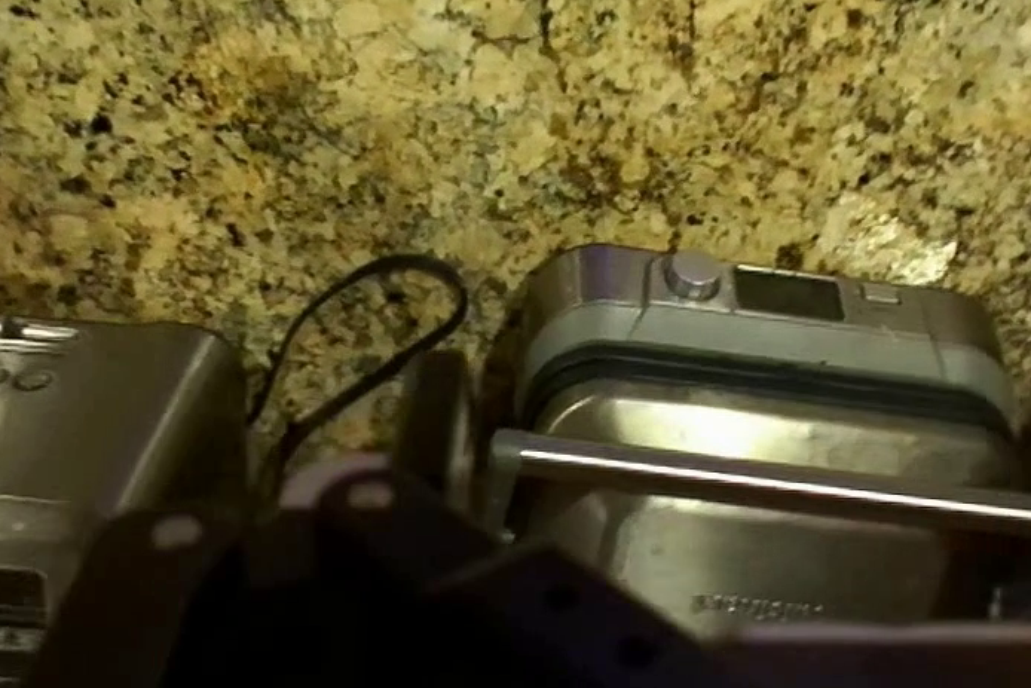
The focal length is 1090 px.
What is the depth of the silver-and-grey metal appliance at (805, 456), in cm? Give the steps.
Actual span ≈ 27.9 cm
Endpoints: (516, 413), (1018, 489)
Span in pixels = sqrt((1018 - 516)^2 + (489 - 413)^2) = 508 px
Distance from the camera = focal length * actual span / span in pixels = 1090 * 27.9 / 508 = 59.9 cm
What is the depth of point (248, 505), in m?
0.75
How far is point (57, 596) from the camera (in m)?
0.54
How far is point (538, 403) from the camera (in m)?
0.61
